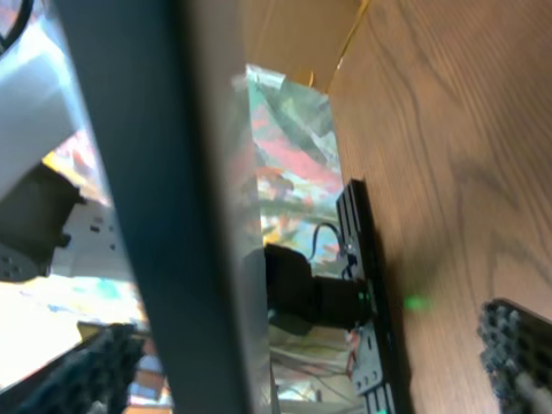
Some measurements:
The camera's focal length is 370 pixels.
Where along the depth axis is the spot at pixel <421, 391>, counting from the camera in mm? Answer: 358 mm
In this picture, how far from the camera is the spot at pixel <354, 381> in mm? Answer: 431 mm
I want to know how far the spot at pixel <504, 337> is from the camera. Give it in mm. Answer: 79 mm
